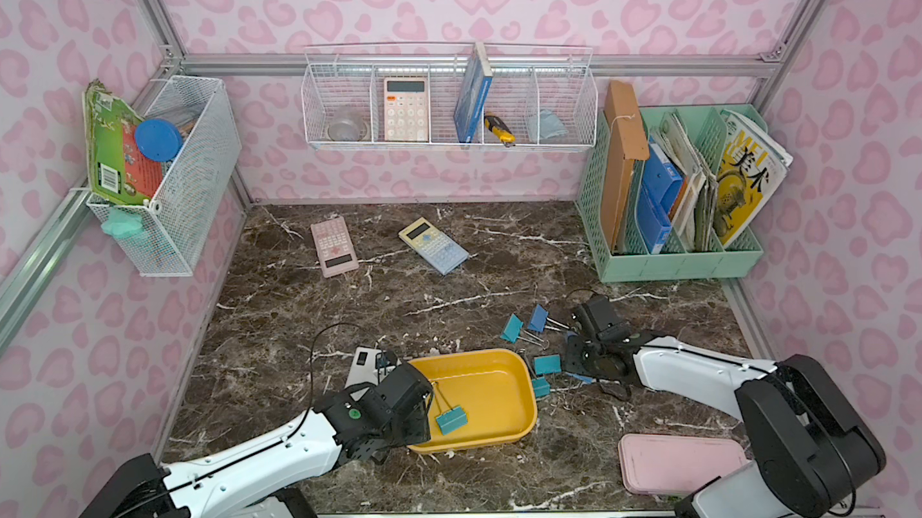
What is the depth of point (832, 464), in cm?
44.4
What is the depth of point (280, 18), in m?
0.919
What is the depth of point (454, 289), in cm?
106.2
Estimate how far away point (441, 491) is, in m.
0.803
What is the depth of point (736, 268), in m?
1.064
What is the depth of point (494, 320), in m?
1.011
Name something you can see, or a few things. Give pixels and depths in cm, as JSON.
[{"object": "green card package", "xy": [118, 172], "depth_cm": 70.7}, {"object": "brown clipboard folder", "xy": [627, 144], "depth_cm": 85.1}, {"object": "mint green sponge", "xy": [120, 221], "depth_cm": 64.5}, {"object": "blue folder", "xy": [662, 181], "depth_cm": 97.9}, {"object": "blue book in shelf", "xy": [472, 98], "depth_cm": 89.6}, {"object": "yellow black toy", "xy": [494, 124], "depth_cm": 97.6}]
